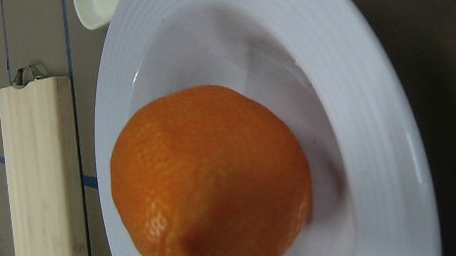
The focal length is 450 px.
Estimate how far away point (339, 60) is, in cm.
13.1
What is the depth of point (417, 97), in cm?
14.7
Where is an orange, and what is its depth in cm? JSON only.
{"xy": [213, 187], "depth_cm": 14.1}
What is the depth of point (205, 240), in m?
0.140
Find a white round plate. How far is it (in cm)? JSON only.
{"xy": [229, 8], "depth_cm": 17.4}
